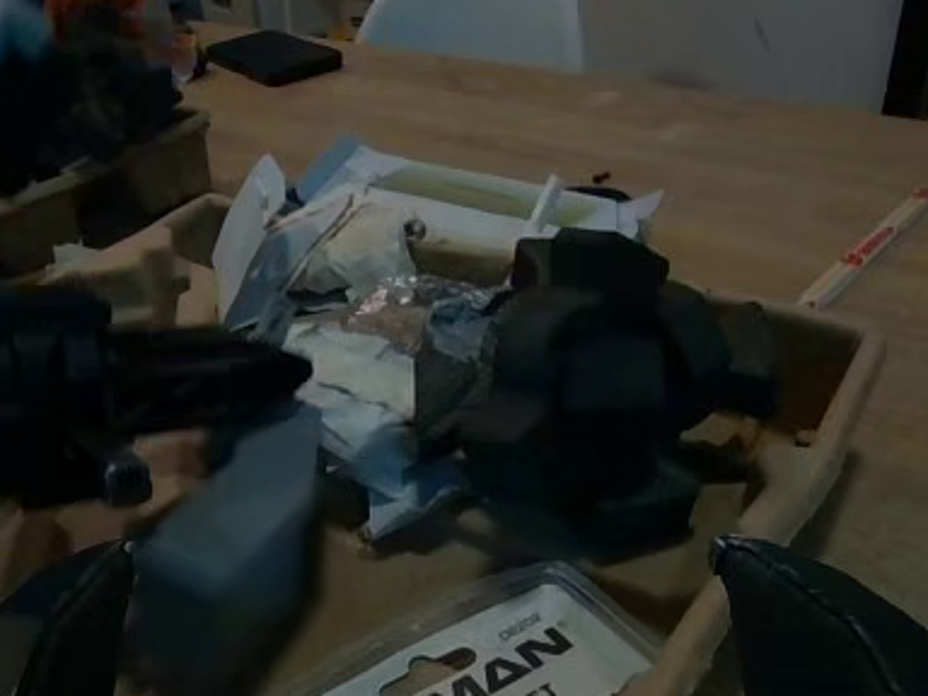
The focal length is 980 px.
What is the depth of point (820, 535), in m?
0.323
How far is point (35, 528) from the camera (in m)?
0.345
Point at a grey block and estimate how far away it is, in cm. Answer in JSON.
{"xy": [228, 547], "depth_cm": 29.6}
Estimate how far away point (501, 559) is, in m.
0.309
